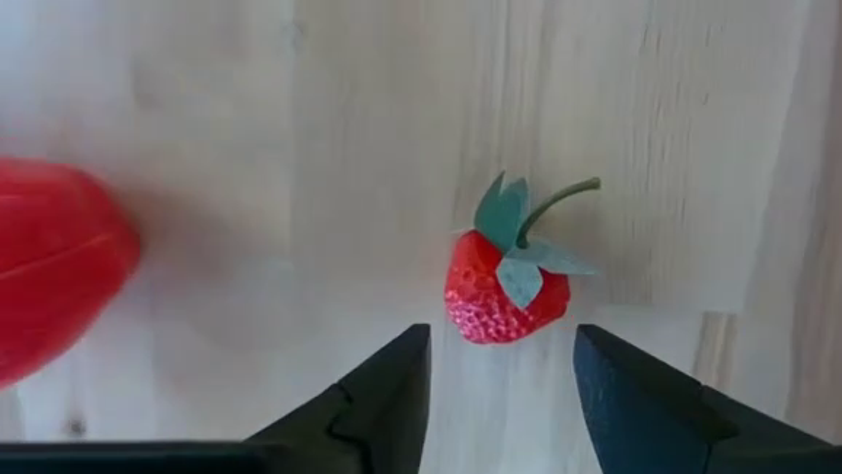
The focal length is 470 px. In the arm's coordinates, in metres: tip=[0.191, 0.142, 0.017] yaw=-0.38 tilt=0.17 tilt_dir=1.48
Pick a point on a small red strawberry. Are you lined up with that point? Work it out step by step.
Small red strawberry: at (507, 285)
Where the gripper would land: (512, 335)
Gap right in the image ~ -0.001 m
Gap up in the image ~ 0.013 m
Image right, in the arm's axes = (cos(yaw), sin(yaw)) = (cos(-0.38), sin(-0.38)) = (0.929, -0.371)
Image up, in the arm's axes = (-sin(yaw), cos(yaw)) = (0.371, 0.929)
Move = gap right * image right + gap up * image up = -0.001 * (0.929, -0.371) + 0.013 * (0.371, 0.929) = (0.004, 0.012) m
New position = tip + move = (0.191, 0.142) + (0.004, 0.012) = (0.195, 0.154) m
Length of the move = sqrt(0.004**2 + 0.012**2) = 0.013 m
Lined up (within 0.02 m)? 0.013 < 0.02, so yes
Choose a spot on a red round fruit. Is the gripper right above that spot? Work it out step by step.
Red round fruit: at (60, 270)
Where the gripper would land: (512, 335)
Gap right in the image ~ -0.113 m
Gap up in the image ~ 0.016 m
Image right, in the arm's axes = (cos(yaw), sin(yaw)) = (cos(-0.38), sin(-0.38)) = (0.929, -0.371)
Image up, in the arm's axes = (-sin(yaw), cos(yaw)) = (0.371, 0.929)
Move = gap right * image right + gap up * image up = -0.113 * (0.929, -0.371) + 0.016 * (0.371, 0.929) = (-0.099, 0.057) m
New position = tip + move = (0.191, 0.142) + (-0.099, 0.057) = (0.092, 0.199) m
Length of the move = sqrt((-0.099)**2 + 0.057**2) = 0.114 m
Lined up (within 0.02 m)? 0.114 >= 0.02, so no
